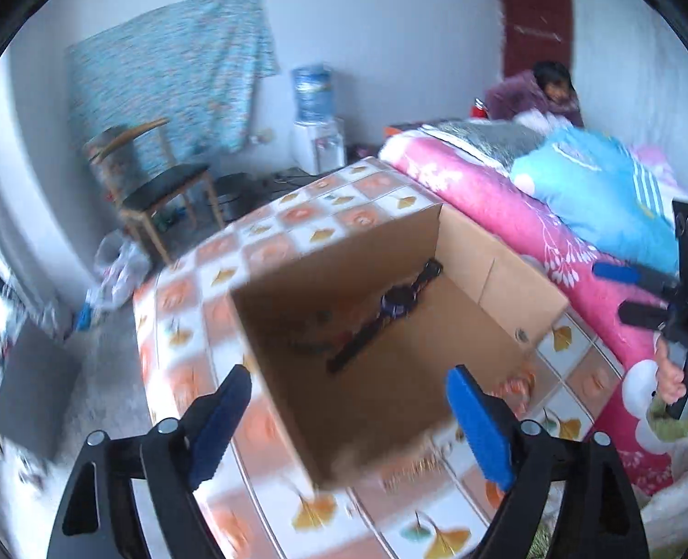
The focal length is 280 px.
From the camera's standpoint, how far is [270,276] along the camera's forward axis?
1.079ft

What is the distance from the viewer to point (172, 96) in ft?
3.912

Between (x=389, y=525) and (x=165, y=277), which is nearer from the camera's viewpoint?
(x=389, y=525)

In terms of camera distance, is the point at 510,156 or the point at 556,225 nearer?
the point at 556,225

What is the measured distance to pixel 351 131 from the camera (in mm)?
1900

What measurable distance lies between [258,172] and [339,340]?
1735 millimetres

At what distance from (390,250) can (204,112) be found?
1671mm

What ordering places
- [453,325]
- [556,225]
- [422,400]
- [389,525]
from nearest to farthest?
[389,525] < [422,400] < [453,325] < [556,225]

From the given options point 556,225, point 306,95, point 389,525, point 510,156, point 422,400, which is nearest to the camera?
point 389,525

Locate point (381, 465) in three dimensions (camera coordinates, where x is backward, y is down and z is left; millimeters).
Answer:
(-263, 207, -42)

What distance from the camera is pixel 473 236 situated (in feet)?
1.184

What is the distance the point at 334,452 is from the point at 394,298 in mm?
228

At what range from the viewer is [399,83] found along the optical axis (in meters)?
1.777

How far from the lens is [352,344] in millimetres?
372

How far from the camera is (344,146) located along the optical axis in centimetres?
177.6

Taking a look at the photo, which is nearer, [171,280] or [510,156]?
[171,280]

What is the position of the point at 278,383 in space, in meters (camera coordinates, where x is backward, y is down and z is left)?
(-0.342, 0.134, 0.085)

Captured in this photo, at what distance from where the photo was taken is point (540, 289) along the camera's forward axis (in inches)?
11.19

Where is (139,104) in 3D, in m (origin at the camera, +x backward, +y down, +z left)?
(-1.103, -1.073, 1.208)

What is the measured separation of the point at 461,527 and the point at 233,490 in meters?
0.265

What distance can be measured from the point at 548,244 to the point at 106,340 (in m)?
1.695

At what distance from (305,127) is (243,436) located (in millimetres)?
1756

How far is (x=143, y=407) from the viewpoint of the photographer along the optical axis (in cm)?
77.5
